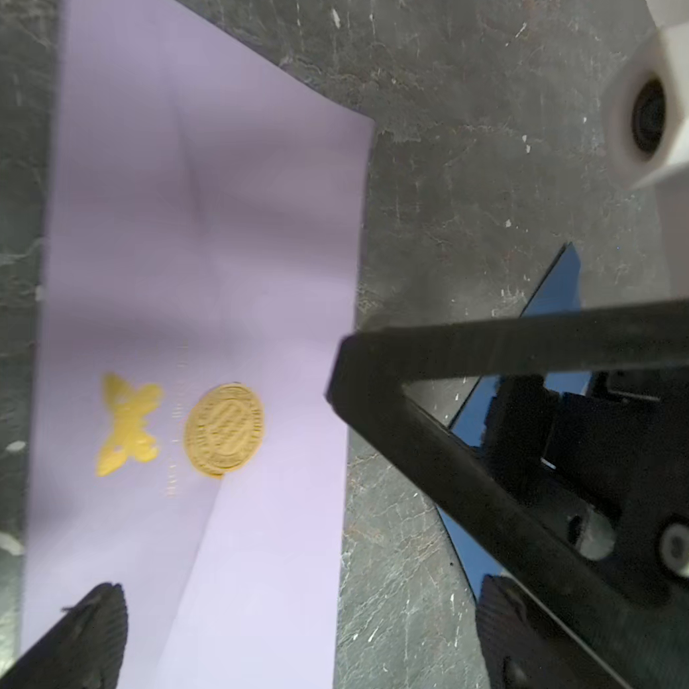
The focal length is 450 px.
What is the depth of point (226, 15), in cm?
13.6
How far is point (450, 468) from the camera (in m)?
0.081
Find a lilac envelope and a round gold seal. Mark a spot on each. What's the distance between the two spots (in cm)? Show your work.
Lilac envelope: pixel (209, 181), depth ≈ 13.5 cm
Round gold seal: pixel (227, 416), depth ≈ 14.3 cm
Difference in the image plane ≈ 6.7 cm
Depth difference = 14.3 - 13.5 = 0.8 cm
Distance = √(difference in the image plane² + depth difference²) = √(6.7² + 0.8²) = 6.7 cm
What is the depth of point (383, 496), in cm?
19.8
